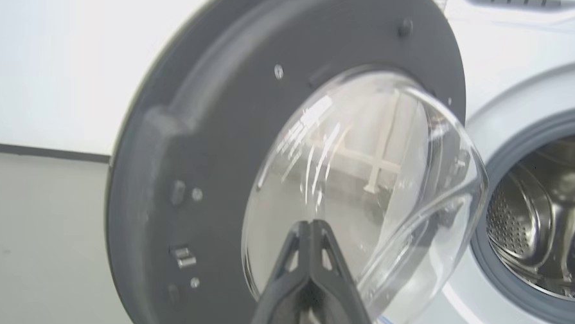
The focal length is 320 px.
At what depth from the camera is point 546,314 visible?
468 millimetres

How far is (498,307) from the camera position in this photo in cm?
51.6

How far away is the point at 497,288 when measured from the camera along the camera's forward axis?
0.520 meters

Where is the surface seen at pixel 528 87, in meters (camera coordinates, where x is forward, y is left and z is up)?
(0.488, -0.395, 0.124)

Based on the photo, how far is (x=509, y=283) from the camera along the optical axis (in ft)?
1.670

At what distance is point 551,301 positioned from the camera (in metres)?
0.461

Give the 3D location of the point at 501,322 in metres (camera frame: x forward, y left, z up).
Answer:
(0.512, -0.399, -0.297)

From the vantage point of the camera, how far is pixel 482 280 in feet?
1.765

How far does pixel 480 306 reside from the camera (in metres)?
0.540

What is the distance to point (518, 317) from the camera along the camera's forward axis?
0.492 m

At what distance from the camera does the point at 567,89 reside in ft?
1.494
